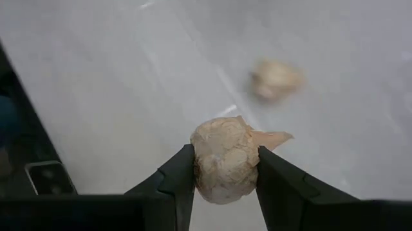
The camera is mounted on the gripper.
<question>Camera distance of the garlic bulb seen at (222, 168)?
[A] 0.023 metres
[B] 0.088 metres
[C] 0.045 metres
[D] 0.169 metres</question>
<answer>B</answer>
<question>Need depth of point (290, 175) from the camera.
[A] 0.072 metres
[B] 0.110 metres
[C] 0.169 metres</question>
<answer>A</answer>
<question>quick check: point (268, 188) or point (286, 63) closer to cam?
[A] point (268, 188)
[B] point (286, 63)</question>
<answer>A</answer>
